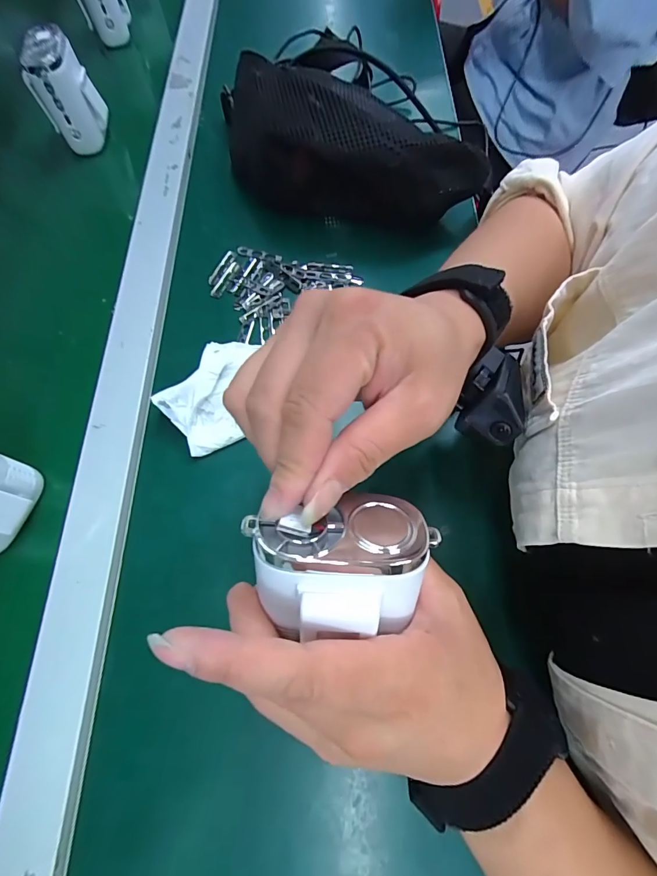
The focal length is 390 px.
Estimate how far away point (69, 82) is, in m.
0.38
